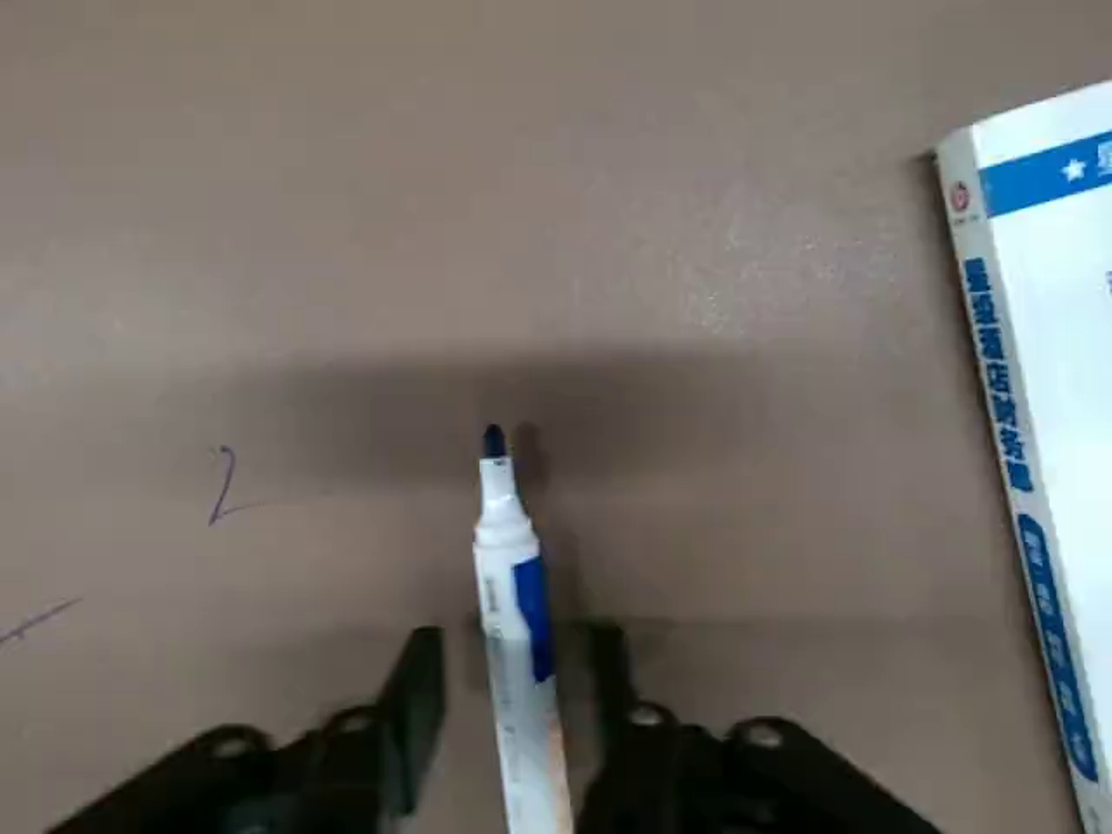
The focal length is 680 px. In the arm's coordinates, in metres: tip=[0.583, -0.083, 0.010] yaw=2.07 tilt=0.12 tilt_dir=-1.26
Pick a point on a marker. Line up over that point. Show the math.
Marker: pixel (511, 565)
Going straight down, the gripper lands at: (521, 655)
Error right in the picture: about 0.000 m
Error up in the picture: about 0.025 m
Picture right, in the arm's axes = (cos(yaw), sin(yaw)) = (cos(2.07), sin(2.07)) = (-0.479, 0.878)
Picture up, in the arm's axes = (-sin(yaw), cos(yaw)) = (-0.878, -0.479)
Move = error right * picture right + error up * picture up = 0.000 * (-0.479, 0.878) + 0.025 * (-0.878, -0.479) = (-0.022, -0.012) m
Target = tip + move = (0.583, -0.083) + (-0.022, -0.012) = (0.561, -0.095) m
Distance to move = sqrt((-0.022)^2 + (-0.012)^2) = 0.025 m
Lined up to begin with (within 0.02 m)? 0.025 >= 0.02, so no
